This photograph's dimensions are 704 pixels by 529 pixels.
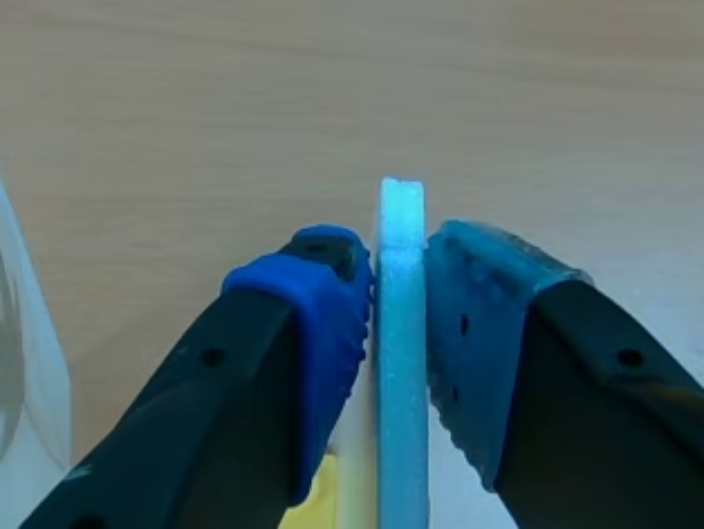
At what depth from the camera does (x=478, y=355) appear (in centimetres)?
13.3

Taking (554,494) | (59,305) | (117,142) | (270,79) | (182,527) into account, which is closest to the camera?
(182,527)

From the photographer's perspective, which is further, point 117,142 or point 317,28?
point 317,28

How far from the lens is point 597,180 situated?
24.6 cm

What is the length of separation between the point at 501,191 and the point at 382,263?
0.095 m

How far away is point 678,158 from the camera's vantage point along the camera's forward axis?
25.6 centimetres

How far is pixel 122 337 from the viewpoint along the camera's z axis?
0.641ft

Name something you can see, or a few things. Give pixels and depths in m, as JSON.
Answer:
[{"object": "white foam card", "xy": [404, 521], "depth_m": 0.118}]

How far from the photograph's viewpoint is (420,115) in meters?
0.251

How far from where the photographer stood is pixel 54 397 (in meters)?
0.181

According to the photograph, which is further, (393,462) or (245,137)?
(245,137)

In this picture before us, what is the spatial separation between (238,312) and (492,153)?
0.467ft

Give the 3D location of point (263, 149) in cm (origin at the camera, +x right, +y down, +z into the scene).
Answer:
(-2.4, -3.1, 23.5)

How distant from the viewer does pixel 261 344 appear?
0.113 metres

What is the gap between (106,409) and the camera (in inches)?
7.28

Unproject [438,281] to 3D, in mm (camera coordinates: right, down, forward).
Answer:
(14, 3, 145)

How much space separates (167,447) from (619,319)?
6.0cm

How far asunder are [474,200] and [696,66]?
0.104m
